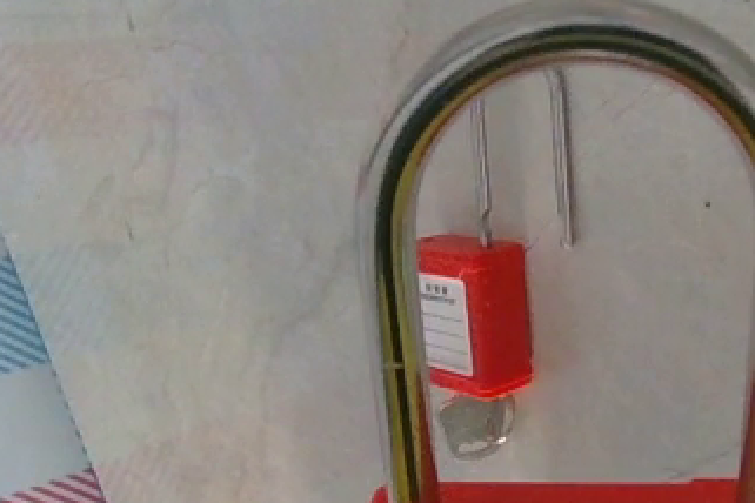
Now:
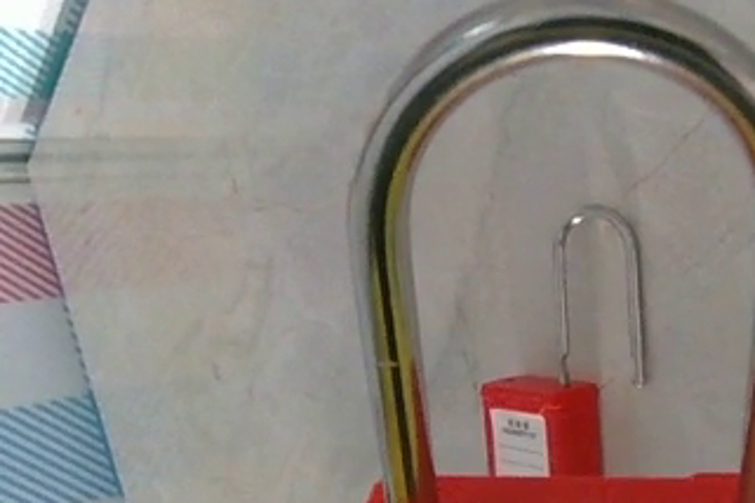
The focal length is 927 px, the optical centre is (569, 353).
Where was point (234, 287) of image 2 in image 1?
[140, 139]
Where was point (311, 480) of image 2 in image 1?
[234, 348]
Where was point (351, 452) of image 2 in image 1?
[273, 318]
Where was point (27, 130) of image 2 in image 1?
out of view
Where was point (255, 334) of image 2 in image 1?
[166, 191]
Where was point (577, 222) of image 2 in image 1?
hidden
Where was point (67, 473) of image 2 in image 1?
out of view
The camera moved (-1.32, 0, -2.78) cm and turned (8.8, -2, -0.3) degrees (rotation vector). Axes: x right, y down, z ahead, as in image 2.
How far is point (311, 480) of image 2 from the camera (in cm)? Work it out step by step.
Match in image 1: (234, 348)
Lens distortion: small
With the camera's turn undone = (234, 348) rotated by (-8.8, 2, 0.3) degrees = (266, 489)
Disparity in x = 266 - 311 = -45 px
Pixels from centre = 266 - 569 = -303 px
Depth = (focal length × move right - pixels from centre × move ahead) / disparity = (927 × (-1.32) - (-303) × (-2.78)) / (-45) = (-1223.64 - 842.34) / (-45) = -2065.98 / (-45) = 45.9 cm
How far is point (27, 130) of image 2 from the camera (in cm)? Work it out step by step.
Match in image 1: out of view, so can't triangulate
Depth by eye ≈ 74.6 cm
